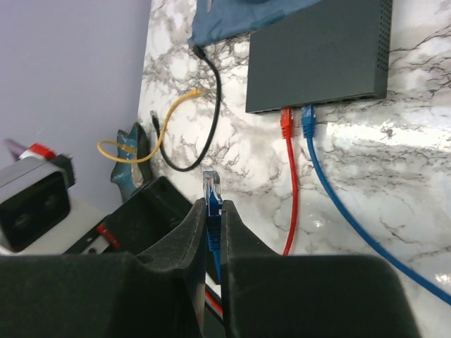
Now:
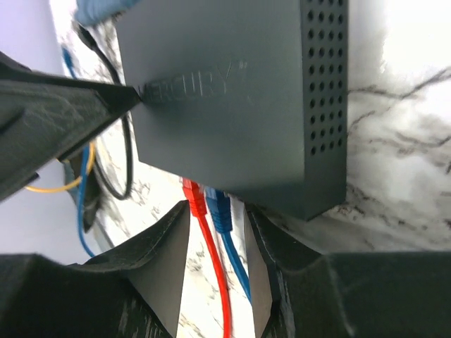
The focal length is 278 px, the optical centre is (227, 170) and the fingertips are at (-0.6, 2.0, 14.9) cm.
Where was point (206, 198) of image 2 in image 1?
[303, 117]
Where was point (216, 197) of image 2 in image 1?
[310, 113]
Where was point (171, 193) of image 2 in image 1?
[255, 142]
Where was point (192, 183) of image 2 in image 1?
[290, 112]
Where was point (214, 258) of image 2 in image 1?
[292, 167]
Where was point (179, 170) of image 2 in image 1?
[286, 101]
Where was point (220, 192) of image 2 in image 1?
[313, 109]
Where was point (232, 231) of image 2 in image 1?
[314, 137]
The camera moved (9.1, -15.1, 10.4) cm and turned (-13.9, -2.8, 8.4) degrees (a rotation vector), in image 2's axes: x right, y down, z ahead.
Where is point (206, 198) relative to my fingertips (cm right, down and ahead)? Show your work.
In image 1: (303, 117)
Lens distortion: small
Without the rotation = (303, 117) rotated by (13.9, 2.8, -8.4) degrees = (310, 28)
Disparity in y = 28 - 198 = -170 px
Pixels from centre = 28 - 170 = -142 px
Depth = (focal length * move down - pixels from centre * move ahead) / disparity = (278 * (-15.1) - (-142) * 10.4) / (-170) = (-4197.8 - (-1476.8)) / (-170) = -2721 / (-170) = 16.0 cm
Right of the camera = (x - centre x) * depth / focal length = (206 - 227) * 16.0 / 278 = -1.2 cm
Down from the camera = (y - centre y) * depth / focal length = (198 - 170) * 16.0 / 278 = 1.6 cm
Offset = (right, down, depth) - fingertips = (-1.2, 1.6, 16.0) - (-0.6, 2.0, 14.9) = (-0.6, -0.4, 1.1) cm
Between the fingers? maybe
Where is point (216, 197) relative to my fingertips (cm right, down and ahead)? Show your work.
In image 1: (310, 113)
Lens distortion: small
Without the rotation = (310, 113) rotated by (13.9, 2.8, -8.4) degrees = (318, 22)
Disparity in y = 22 - 197 = -175 px
Pixels from centre = 22 - 170 = -148 px
Depth = (focal length * move down - pixels from centre * move ahead) / disparity = (278 * (-15.1) - (-148) * 10.4) / (-175) = (-4197.8 - (-1539.2)) / (-175) = -2658.6 / (-175) = 15.2 cm
Right of the camera = (x - centre x) * depth / focal length = (216 - 227) * 15.2 / 278 = -0.6 cm
Down from the camera = (y - centre y) * depth / focal length = (197 - 170) * 15.2 / 278 = 1.5 cm
Offset = (right, down, depth) - fingertips = (-0.6, 1.5, 15.2) - (-0.6, 2.0, 14.9) = (0.0, -0.5, 0.3) cm
Between the fingers? maybe
